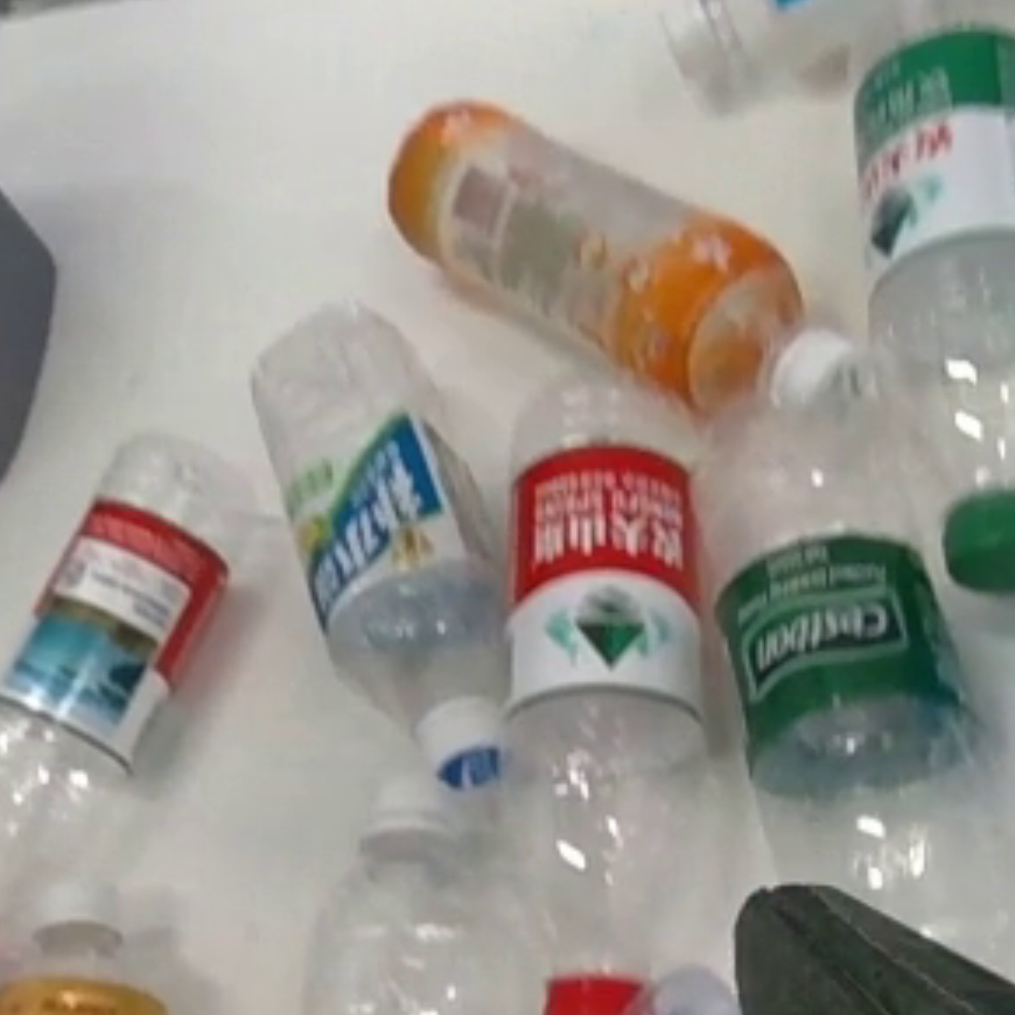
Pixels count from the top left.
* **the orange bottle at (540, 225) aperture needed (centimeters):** 5.4
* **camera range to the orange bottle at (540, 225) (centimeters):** 52.9
